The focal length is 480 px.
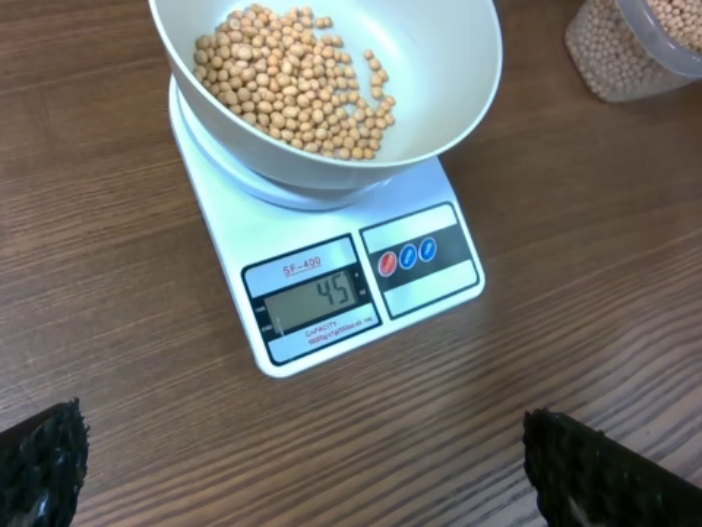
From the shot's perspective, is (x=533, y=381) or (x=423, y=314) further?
(x=533, y=381)

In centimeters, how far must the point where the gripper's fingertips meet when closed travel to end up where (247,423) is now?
16.7

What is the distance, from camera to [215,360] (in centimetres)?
25.0

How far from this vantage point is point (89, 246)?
9.64 inches

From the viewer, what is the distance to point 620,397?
0.327 m

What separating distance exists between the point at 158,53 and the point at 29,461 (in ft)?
0.916

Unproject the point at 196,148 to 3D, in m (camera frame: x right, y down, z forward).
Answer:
(-0.084, -0.062, 0.253)

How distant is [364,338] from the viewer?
10.42 inches

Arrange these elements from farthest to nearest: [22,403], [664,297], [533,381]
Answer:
[664,297]
[533,381]
[22,403]

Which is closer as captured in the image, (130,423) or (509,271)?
(130,423)

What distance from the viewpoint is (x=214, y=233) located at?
0.247 meters

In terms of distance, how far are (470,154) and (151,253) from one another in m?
0.225

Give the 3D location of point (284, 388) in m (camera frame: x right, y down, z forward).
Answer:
(-0.037, 0.068, 0.257)

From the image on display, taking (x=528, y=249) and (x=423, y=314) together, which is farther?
(x=528, y=249)

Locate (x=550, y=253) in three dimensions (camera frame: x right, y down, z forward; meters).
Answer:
(0.138, -0.007, 0.341)

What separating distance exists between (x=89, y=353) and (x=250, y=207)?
112mm

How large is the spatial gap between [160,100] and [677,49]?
1.115 ft

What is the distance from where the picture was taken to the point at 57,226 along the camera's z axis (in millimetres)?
242

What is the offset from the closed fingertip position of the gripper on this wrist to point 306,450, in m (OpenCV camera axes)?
(-0.016, 0.066, 0.157)

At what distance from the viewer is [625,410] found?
0.325 meters

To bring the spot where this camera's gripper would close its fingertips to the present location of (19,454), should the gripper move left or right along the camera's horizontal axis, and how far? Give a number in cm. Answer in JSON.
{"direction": "left", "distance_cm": 4.5}

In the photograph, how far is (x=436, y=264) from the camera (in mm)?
289

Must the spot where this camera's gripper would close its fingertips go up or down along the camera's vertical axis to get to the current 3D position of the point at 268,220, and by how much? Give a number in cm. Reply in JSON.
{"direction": "up", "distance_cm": 5.7}

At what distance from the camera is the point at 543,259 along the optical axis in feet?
1.108

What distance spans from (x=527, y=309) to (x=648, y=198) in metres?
0.157

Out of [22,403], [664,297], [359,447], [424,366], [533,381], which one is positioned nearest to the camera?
[22,403]

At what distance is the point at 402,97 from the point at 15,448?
0.859ft
